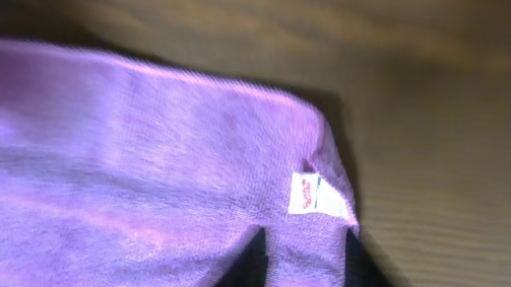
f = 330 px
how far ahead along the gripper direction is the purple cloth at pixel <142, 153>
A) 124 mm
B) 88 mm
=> B
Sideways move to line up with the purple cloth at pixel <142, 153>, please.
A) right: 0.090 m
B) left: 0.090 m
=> B
